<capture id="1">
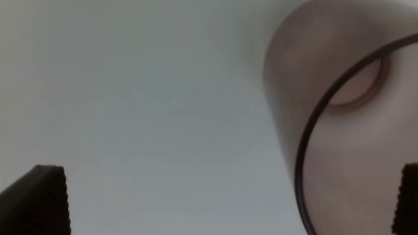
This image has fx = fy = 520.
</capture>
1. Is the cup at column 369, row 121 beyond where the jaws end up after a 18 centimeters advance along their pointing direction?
No
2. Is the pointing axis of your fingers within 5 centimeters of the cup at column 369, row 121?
No
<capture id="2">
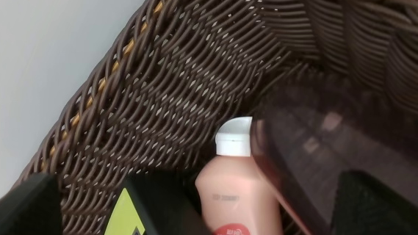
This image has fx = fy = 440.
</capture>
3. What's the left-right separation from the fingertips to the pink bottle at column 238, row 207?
Right: 2.2 centimeters
